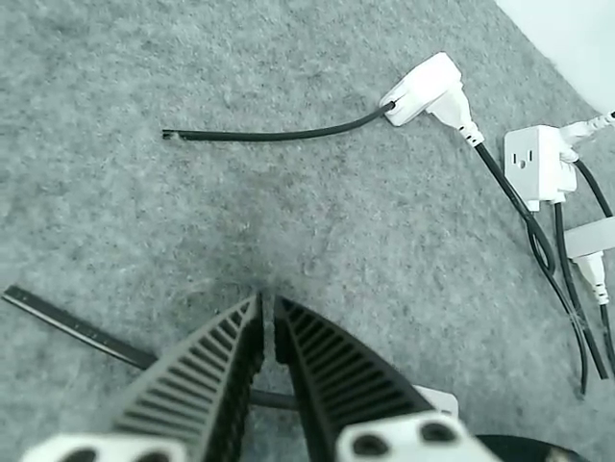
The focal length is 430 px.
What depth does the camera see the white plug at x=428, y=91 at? Looks like 239 millimeters.
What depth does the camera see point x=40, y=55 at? Looks like 159 millimeters.
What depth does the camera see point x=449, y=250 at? Looks like 255 millimeters.
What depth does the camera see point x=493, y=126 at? Looks like 322 millimeters.
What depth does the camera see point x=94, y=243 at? Looks like 152 millimeters.
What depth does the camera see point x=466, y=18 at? Looks like 347 millimeters.
